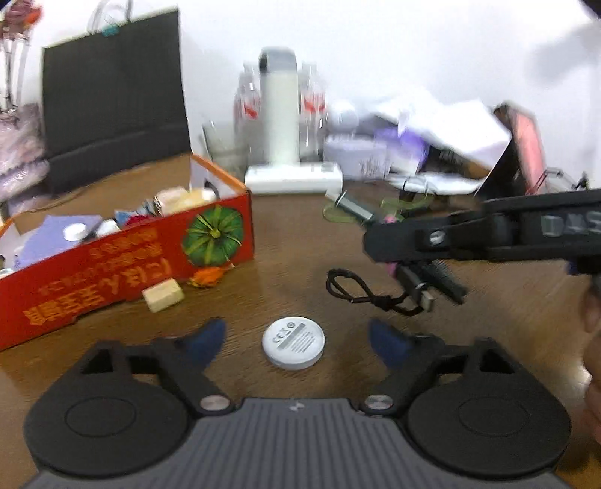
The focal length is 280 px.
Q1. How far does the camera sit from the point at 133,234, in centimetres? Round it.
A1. That's 19 centimeters.

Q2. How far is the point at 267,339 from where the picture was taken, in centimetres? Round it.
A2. 17 centimeters.

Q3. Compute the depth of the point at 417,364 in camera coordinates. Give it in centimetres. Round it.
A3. Somewhere near 8 centimeters.

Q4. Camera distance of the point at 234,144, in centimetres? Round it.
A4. The camera is 46 centimeters from the point at 234,144.

